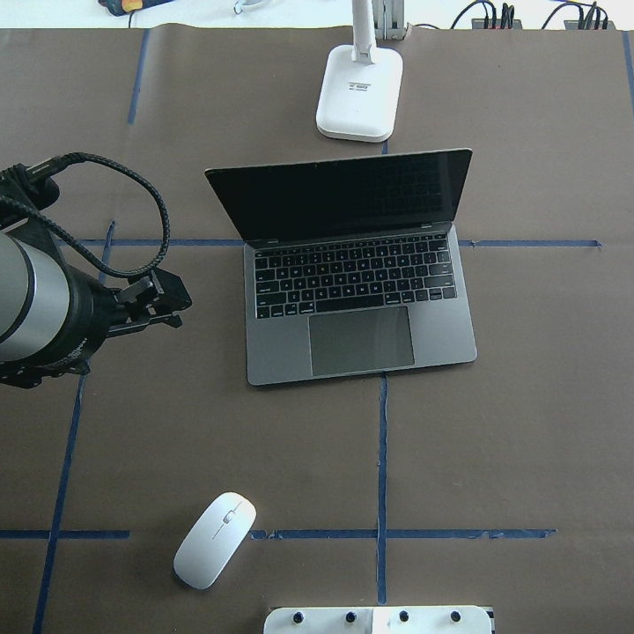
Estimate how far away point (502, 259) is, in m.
0.89
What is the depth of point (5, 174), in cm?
41.6
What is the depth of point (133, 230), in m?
0.90
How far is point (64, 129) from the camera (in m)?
0.97
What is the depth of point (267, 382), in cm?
81.9
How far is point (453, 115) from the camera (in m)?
0.98
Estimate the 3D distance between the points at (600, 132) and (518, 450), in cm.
52.5
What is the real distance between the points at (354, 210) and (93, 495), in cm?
50.8
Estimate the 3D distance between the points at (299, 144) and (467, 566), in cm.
65.2
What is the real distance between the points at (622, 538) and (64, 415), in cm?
72.7
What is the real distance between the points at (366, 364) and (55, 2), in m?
0.99
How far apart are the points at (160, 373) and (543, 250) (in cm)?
56.2
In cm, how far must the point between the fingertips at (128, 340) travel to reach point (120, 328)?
8.8
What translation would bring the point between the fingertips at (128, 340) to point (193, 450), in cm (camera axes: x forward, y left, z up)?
22.5, 1.5, -15.0
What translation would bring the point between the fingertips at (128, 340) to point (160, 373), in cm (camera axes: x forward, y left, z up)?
25.9, 7.0, -5.5
